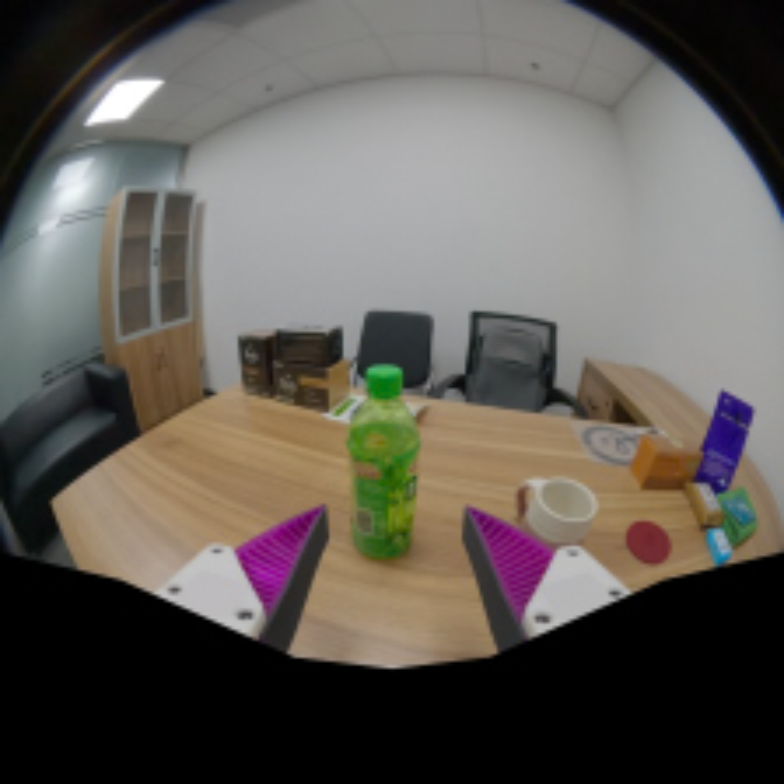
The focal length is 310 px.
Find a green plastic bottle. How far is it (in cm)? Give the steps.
Location: (383, 467)
Edges: (351, 462), (414, 462)
Size in the image = 414 − 351 = 63 px
True size ≈ 5.6 cm
Distance = focal length × true size ÷ size in the image = 310 × 5.6 ÷ 63 = 27.6 cm
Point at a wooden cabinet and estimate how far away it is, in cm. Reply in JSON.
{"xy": [155, 306], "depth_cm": 190.1}
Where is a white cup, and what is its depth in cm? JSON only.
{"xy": [561, 505], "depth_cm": 31.3}
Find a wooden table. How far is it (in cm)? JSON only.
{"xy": [211, 481], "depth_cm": 40.6}
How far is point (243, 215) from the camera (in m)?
1.86
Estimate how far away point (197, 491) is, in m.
0.38
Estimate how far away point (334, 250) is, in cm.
174.9
